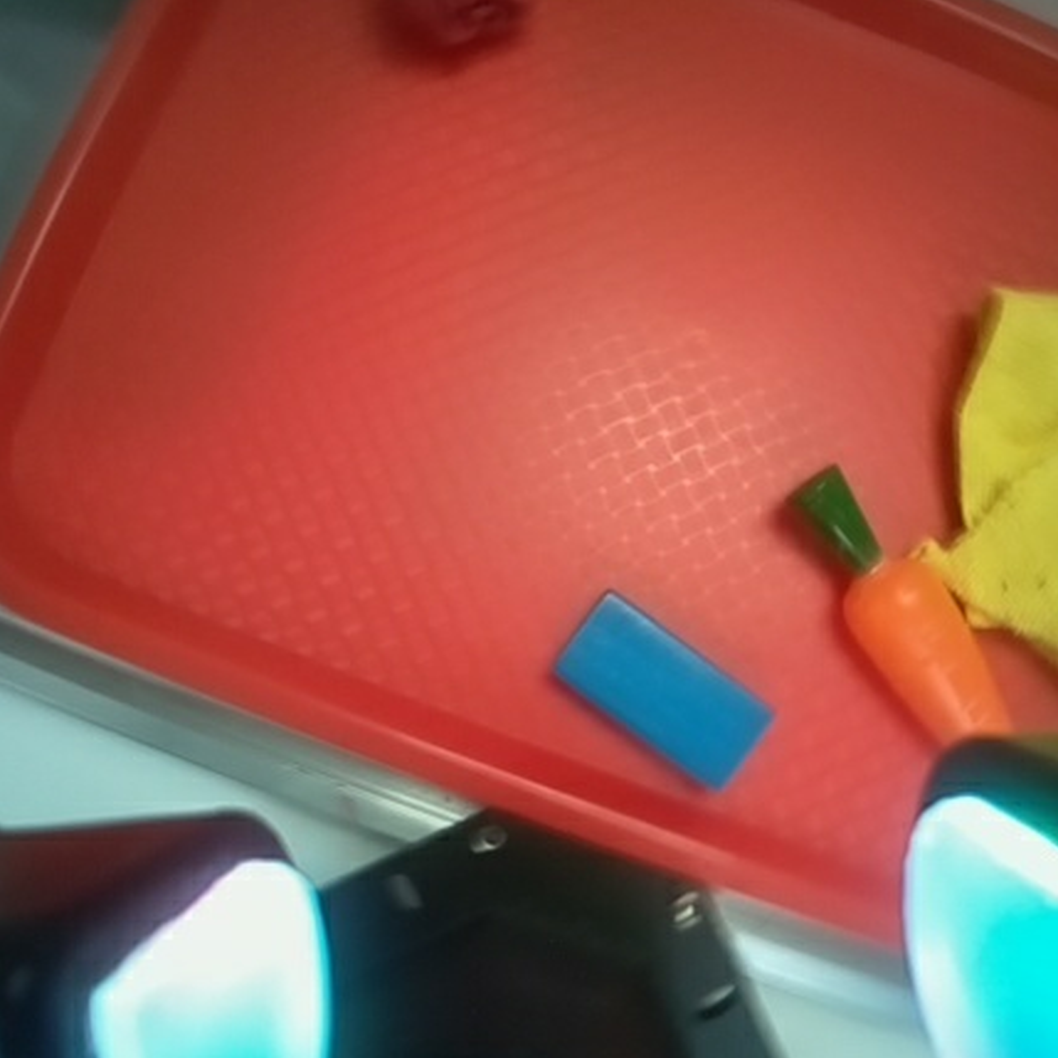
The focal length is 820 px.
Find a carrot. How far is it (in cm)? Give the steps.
Position in the image: (908, 627)
Edges: (857, 641), (943, 583)
Apparent size = √((943 - 857)² + (641 - 583)²) = 104 px
Actual size ≈ 2.9 cm
Depth = focal length × actual size / apparent size = 820 × 2.9 / 104 = 22.9 cm
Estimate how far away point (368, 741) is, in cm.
22.3
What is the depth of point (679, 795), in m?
0.24
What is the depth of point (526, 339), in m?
0.25
